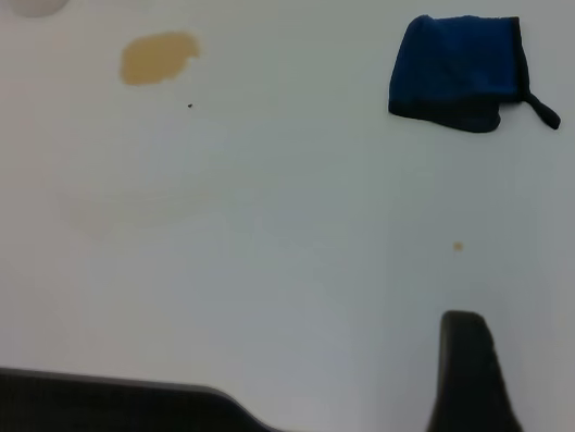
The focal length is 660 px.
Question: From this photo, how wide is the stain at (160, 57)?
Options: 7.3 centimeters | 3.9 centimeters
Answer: 7.3 centimeters

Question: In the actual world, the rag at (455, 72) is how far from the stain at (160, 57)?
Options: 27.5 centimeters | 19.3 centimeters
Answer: 27.5 centimeters

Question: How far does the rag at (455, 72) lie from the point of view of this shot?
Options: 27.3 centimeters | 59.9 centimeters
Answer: 59.9 centimeters

